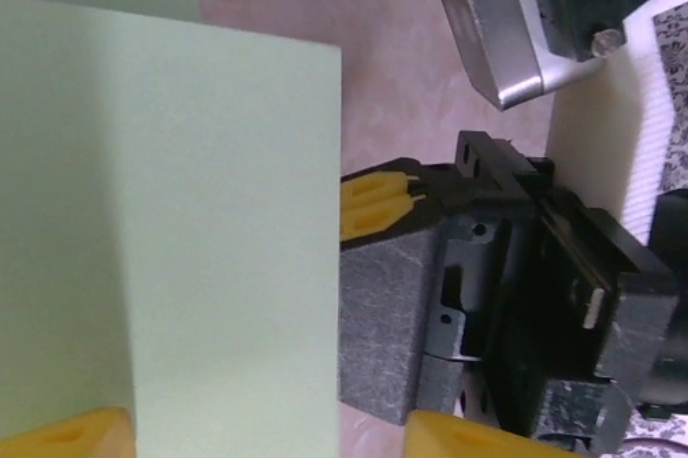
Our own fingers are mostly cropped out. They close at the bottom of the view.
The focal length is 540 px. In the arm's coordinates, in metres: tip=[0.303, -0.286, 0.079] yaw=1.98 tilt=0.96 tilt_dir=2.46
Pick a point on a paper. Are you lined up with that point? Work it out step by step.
Paper: at (99, 190)
Going straight down, the gripper lands at: (217, 418)
Error right in the image ≈ -0.021 m
Error up in the image ≈ 0.042 m
Image right, in the arm's axes = (cos(yaw), sin(yaw)) = (cos(1.98), sin(1.98)) = (-0.398, 0.917)
Image up, in the arm's axes = (-sin(yaw), cos(yaw)) = (-0.917, -0.398)
Move = error right × image right + error up × image up = -0.021 × (-0.398, 0.917) + 0.042 × (-0.917, -0.398) = (-0.030, -0.036) m
Target = tip + move = (0.303, -0.286) + (-0.030, -0.036) = (0.273, -0.322) m
Length of the move = √((-0.030)² + (-0.036)²) = 0.047 m
Lined up (within 0.02 m)? 0.047 ≥ 0.02, so no
